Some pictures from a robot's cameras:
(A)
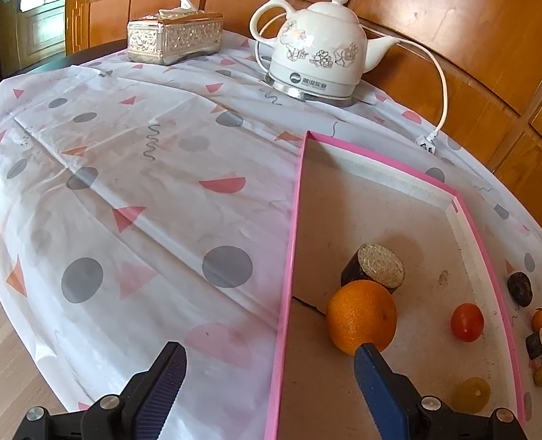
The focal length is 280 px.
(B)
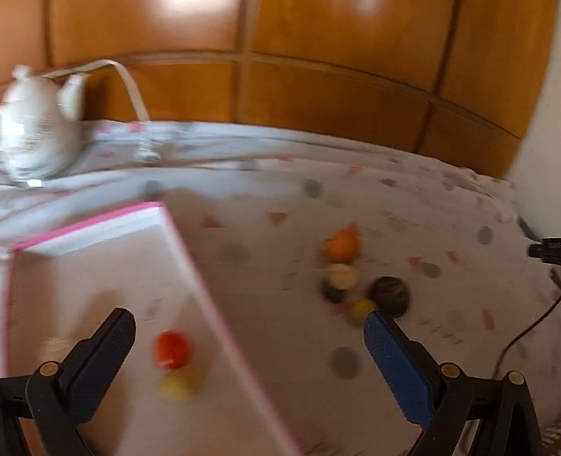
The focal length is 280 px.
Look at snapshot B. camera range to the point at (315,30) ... 36.1 centimeters
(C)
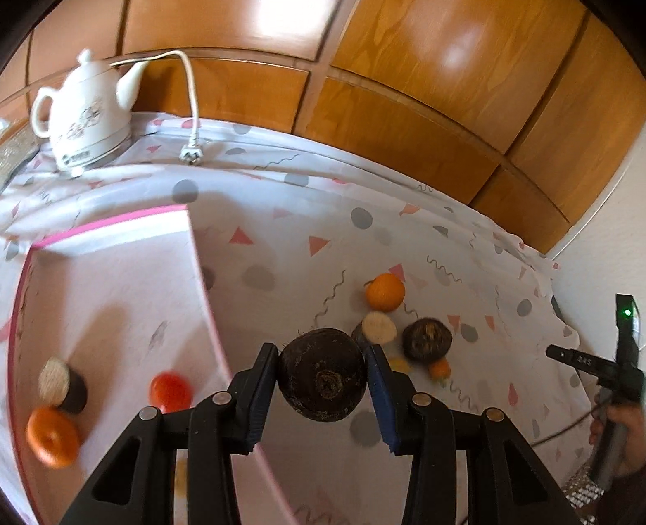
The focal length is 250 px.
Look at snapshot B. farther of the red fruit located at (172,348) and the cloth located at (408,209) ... the cloth
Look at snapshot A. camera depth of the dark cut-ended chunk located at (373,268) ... 15.4 centimeters
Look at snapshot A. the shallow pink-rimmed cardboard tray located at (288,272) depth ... 13.9 centimeters
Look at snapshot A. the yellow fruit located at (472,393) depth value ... 11.5 centimeters
